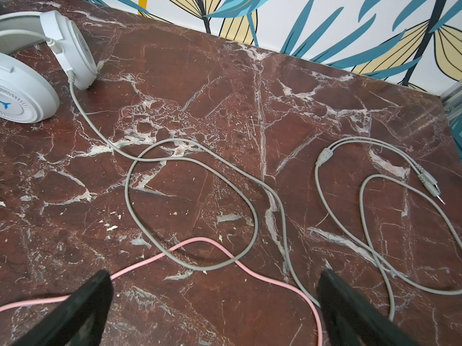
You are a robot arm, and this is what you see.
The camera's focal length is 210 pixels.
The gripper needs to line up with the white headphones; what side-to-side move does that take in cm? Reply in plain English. Compared with the fingertips, the white headphones sits off to the side by 24.3 cm to the left.
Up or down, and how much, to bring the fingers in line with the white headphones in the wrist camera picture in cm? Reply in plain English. To line the gripper up with the white headphones in its own frame, it must move 4.8 cm up.
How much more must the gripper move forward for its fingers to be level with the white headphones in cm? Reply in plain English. Projected onto the approach axis, the distance from the fingertips to the white headphones comes to 19.4 cm.
